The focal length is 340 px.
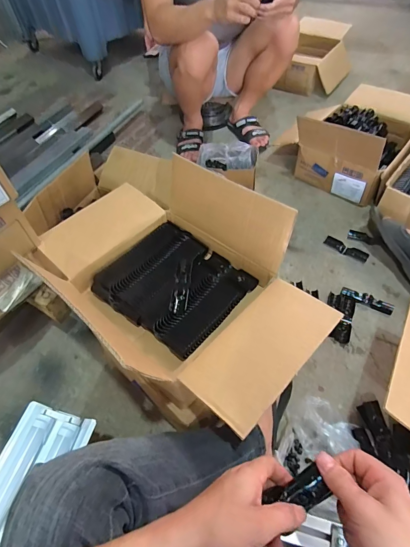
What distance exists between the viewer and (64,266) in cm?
69.0

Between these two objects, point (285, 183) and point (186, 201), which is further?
point (285, 183)

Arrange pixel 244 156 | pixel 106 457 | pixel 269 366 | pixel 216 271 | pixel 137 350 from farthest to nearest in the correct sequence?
pixel 244 156 → pixel 216 271 → pixel 137 350 → pixel 269 366 → pixel 106 457

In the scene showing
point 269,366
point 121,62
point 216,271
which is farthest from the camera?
point 121,62

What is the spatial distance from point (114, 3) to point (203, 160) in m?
1.044

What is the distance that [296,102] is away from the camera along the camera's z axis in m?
1.540

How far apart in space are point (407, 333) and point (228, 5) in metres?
0.829

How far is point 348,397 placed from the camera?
758mm

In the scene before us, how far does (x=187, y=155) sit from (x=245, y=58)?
0.394 meters

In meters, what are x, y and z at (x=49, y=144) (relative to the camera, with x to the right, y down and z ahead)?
(-0.627, -0.519, 1.355)

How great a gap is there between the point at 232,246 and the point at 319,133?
58.6 cm

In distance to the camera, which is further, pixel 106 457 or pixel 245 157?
pixel 245 157

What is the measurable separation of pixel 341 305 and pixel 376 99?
0.872m

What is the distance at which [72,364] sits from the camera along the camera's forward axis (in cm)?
84.8

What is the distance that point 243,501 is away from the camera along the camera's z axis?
0.308 m

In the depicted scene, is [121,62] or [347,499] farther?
[121,62]

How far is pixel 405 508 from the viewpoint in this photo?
29.4 centimetres

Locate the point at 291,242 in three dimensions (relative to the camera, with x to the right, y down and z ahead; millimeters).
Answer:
(273, -96, 1058)

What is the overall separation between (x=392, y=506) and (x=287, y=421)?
0.435 meters

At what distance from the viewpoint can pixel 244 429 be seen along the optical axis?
0.458 m

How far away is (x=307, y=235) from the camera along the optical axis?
1063 mm

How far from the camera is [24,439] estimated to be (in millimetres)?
550

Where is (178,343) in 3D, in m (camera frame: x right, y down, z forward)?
(-0.046, 0.123, 0.594)
